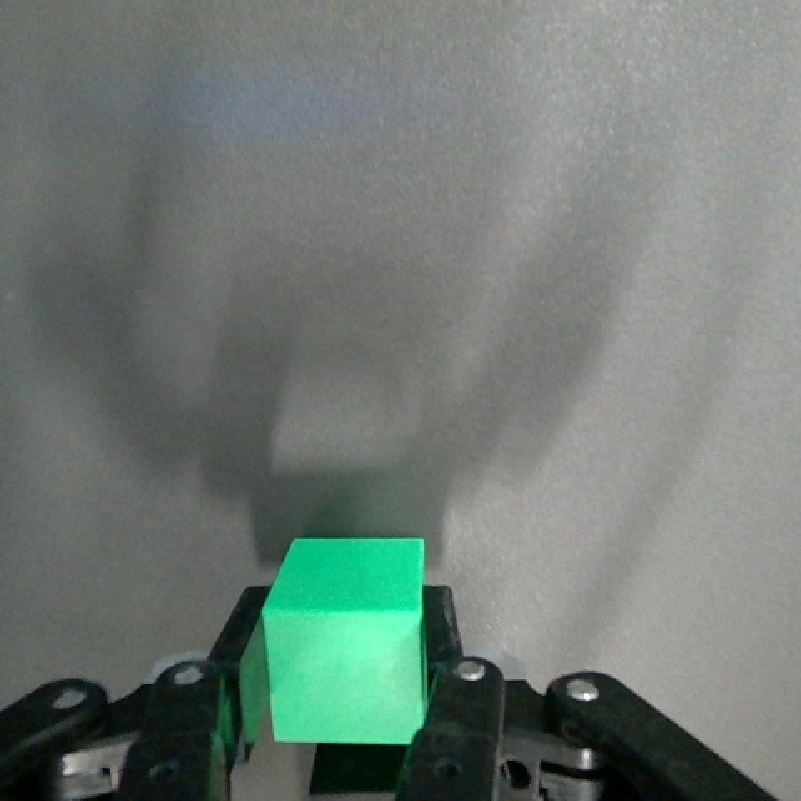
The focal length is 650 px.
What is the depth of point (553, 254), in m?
0.156
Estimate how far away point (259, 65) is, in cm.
14.6
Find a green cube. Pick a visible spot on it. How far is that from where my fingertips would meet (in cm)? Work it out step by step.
Where the fingertips would meet: pixel (348, 652), depth: about 16.4 cm
Green cube: pixel (344, 609), depth: about 13.9 cm
Ahead = object depth - fingertip depth = 13.9 - 16.4 = -2.5 cm
Right of the fingertips: about 0.1 cm
Down from the fingertips: about -1.9 cm
Distance = sqrt(ahead^2 + right^2 + down^2) = sqrt((-2.5)^2 + 0.1^2 + (-1.9)^2) = 3.1 cm
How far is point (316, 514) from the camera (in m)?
0.177
